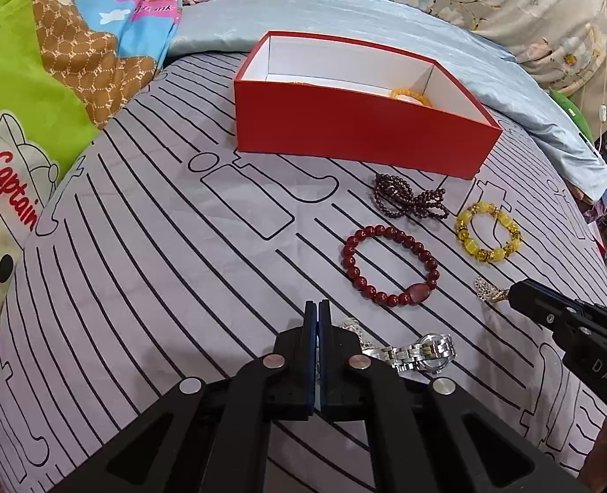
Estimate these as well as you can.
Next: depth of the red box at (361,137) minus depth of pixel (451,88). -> Around -4.8 cm
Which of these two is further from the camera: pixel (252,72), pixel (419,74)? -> Pixel (419,74)
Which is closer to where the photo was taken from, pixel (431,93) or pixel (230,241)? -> Pixel (230,241)
